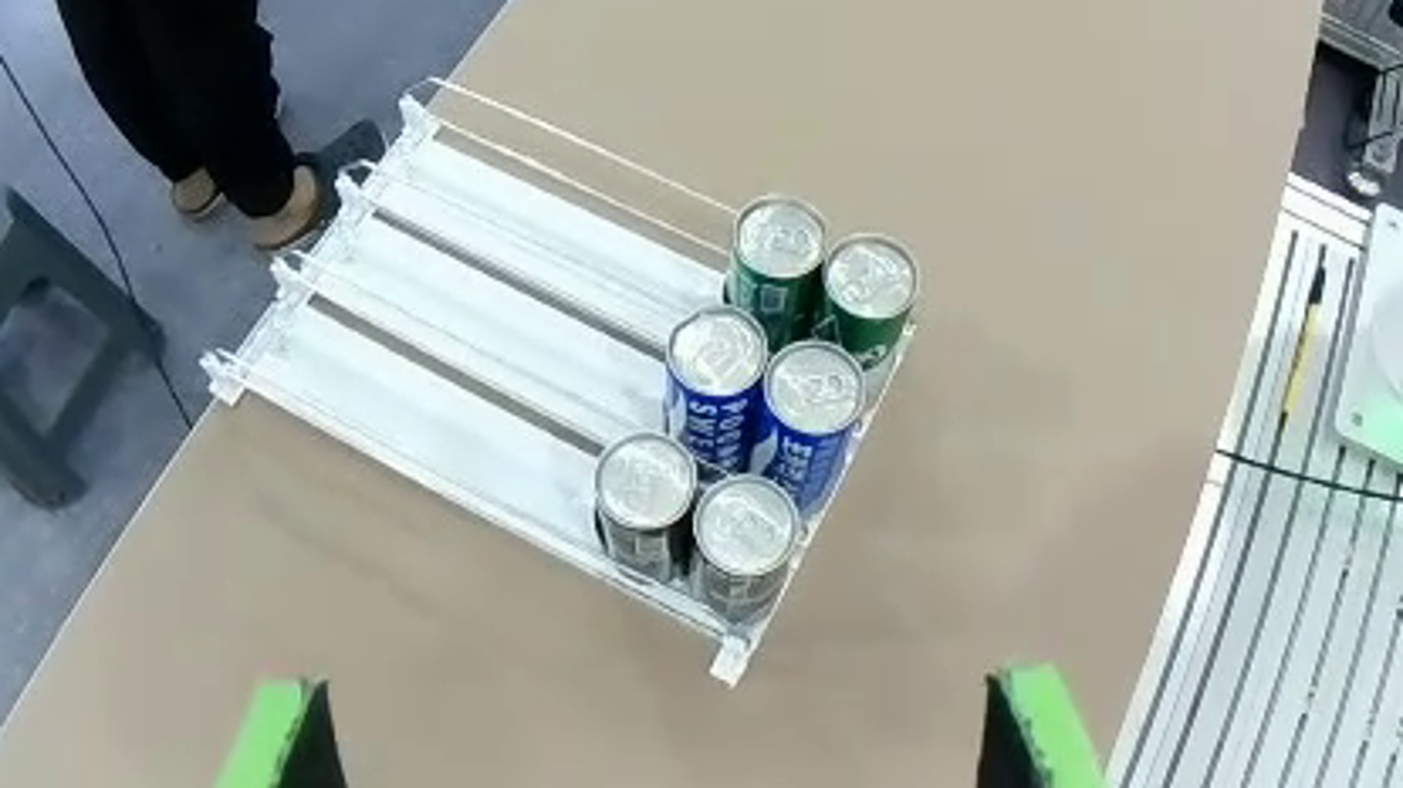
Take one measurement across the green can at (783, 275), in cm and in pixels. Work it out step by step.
Actual size ≈ 4.7 cm
Edges: (733, 271), (820, 278)
Size in the image = √((820 − 733)² + (278 − 271)²) = 87 px
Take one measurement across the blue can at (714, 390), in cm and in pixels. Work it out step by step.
Actual size ≈ 4.4 cm
Edges: (671, 390), (758, 390)
Size in the image = 758 − 671 = 87 px
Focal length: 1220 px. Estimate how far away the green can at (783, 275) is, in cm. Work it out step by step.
Distance = focal length × actual size ÷ size in the image = 1220 × 4.7 ÷ 87 = 65.9 cm
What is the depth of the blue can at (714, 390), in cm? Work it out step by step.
Distance = focal length × actual size ÷ size in the image = 1220 × 4.4 ÷ 87 = 61.7 cm
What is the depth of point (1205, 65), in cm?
88.8
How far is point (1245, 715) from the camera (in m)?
0.787
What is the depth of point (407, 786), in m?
0.644
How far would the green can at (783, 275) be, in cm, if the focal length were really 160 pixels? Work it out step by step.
Distance = focal length × actual size ÷ size in the image = 160 × 4.7 ÷ 87 = 8.6 cm
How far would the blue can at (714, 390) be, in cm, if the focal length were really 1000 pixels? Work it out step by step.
Distance = focal length × actual size ÷ size in the image = 1000 × 4.4 ÷ 87 = 50.6 cm
